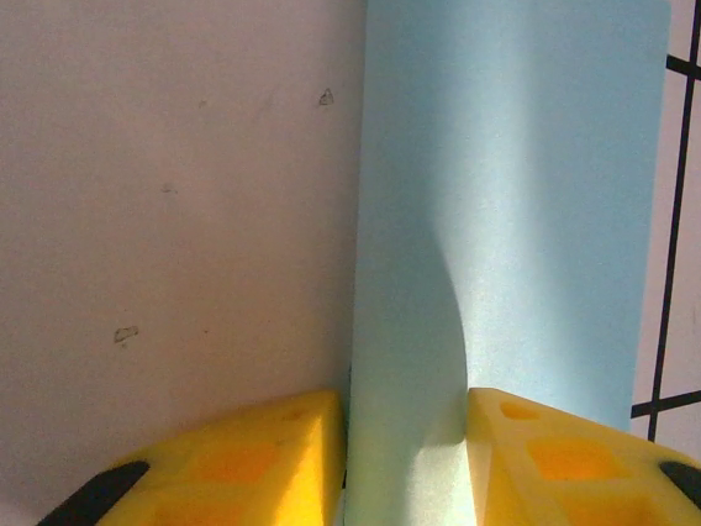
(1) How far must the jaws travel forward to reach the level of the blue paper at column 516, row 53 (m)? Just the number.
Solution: 0.039
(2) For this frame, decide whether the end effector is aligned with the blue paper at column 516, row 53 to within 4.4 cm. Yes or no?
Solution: No
